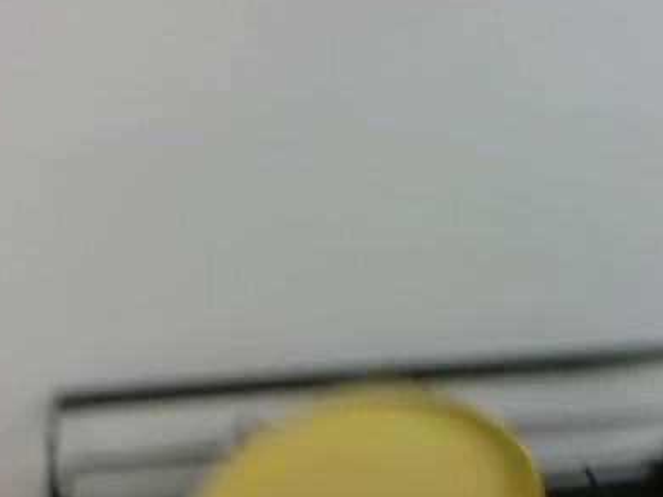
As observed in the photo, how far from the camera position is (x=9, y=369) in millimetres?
585

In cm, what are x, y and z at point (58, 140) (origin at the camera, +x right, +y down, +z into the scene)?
(-13.4, -5.3, 52.0)

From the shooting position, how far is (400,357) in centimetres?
64.3

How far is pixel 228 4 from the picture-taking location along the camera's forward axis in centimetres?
50.1

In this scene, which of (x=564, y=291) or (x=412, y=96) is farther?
(x=564, y=291)

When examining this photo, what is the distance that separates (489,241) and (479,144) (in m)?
0.067

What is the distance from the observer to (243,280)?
58.9 centimetres

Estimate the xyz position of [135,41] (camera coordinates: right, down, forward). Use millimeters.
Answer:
(-93, -99, 502)

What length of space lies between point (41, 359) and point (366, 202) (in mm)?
200

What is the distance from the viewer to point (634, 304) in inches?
26.10

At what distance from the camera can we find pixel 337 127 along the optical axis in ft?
1.802

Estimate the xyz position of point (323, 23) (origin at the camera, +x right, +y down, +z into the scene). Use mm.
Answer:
(-4, -113, 517)

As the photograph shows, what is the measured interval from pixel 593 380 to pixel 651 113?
211mm

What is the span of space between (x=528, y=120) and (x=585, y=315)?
154 millimetres

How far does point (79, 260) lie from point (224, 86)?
0.407ft

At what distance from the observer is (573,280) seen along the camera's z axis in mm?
641

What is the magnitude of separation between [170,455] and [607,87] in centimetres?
34.9

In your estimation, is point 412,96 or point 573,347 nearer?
point 412,96

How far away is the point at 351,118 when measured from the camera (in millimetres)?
548

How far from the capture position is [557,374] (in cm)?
70.2

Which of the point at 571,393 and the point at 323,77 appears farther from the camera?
the point at 571,393
